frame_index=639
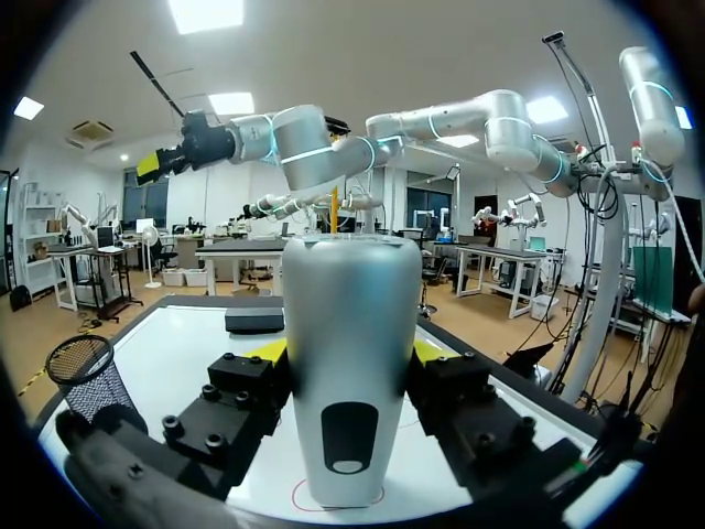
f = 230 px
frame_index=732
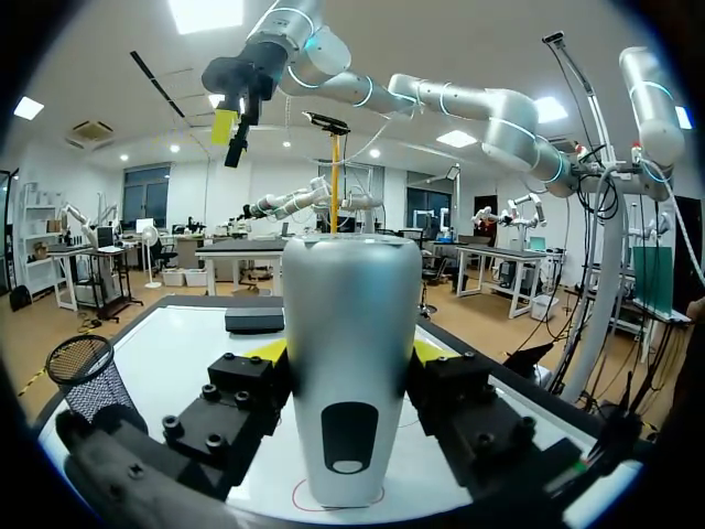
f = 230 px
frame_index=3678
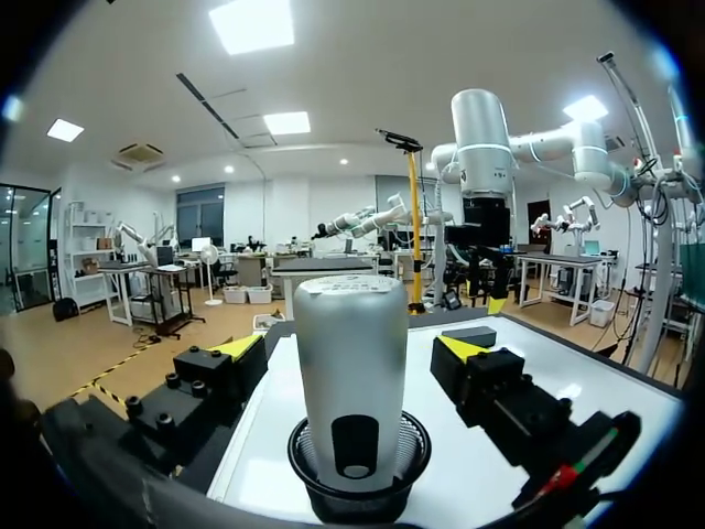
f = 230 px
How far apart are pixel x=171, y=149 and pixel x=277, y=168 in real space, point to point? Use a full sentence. The distance separating pixel x=171, y=149 and pixel x=277, y=168 is roughly 222 centimetres.
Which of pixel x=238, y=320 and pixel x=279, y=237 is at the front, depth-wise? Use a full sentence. In this photo, of pixel x=238, y=320 and pixel x=279, y=237, the one closer to the camera is pixel x=238, y=320.
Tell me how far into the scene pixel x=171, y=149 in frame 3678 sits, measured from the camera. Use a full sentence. The image puts pixel x=171, y=149 in frame 3678 at a depth of 264 centimetres.
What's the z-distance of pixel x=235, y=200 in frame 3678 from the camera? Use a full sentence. Looking through the camera, pixel x=235, y=200 in frame 3678 is about 482 centimetres away.
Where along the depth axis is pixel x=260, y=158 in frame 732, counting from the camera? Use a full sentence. The estimated depth of pixel x=260, y=158 in frame 732 from the camera is 453 centimetres.
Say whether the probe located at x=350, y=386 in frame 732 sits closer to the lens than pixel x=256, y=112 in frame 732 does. yes
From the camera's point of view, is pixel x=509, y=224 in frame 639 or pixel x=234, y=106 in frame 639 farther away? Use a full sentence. Of pixel x=234, y=106 in frame 639 and pixel x=509, y=224 in frame 639, the one with the larger depth is pixel x=509, y=224 in frame 639.
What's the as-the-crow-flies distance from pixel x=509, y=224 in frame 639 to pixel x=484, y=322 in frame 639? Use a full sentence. The Euclidean distance from pixel x=509, y=224 in frame 639 to pixel x=484, y=322 in frame 639 measures 154 centimetres.
